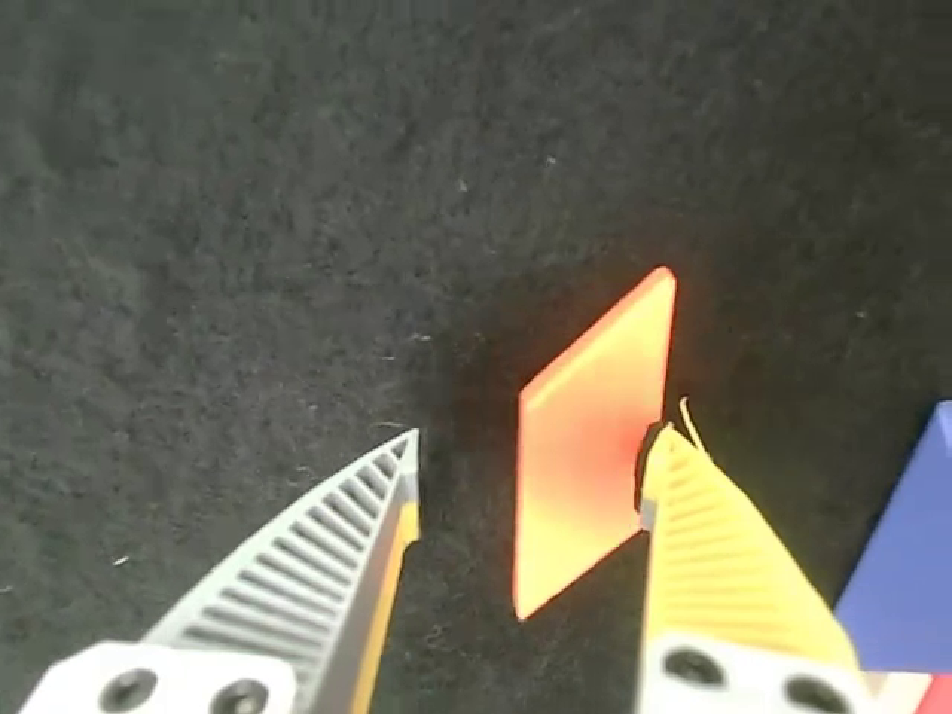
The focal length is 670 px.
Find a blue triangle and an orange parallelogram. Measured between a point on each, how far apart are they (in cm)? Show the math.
Blue triangle: at (894, 609), depth ≈ 13.3 cm
Orange parallelogram: at (589, 408), depth ≈ 12.0 cm
Offset in the image plane ≈ 7.4 cm
Depth offset = 13.3 - 12.0 = 1.3 cm
Straight-line distance = √(offset in the image plane² + depth offset²) = √(7.4² + 1.3²) = 7.5 cm
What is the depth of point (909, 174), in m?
0.12
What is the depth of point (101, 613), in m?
0.14
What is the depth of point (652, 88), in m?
0.11
